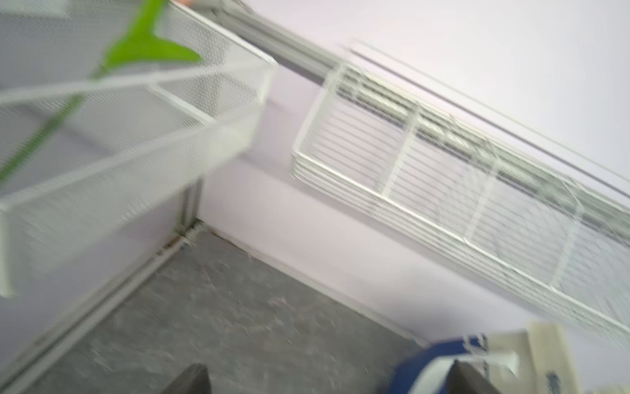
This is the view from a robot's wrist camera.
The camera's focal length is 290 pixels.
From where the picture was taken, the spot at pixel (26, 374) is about 0.34 m away.
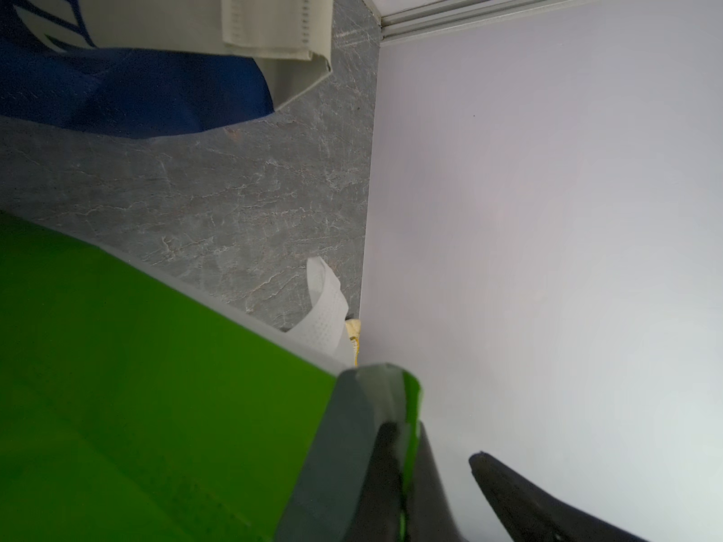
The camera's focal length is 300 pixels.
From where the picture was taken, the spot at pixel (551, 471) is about 0.54 m away.
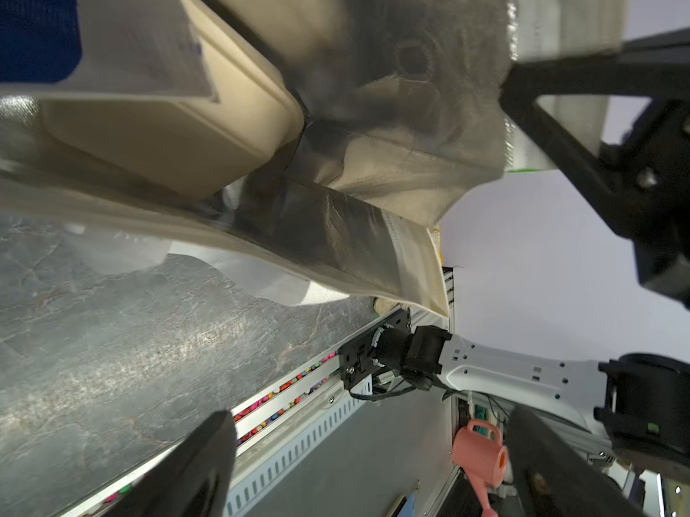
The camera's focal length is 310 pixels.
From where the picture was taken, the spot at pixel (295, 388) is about 0.44 m away.
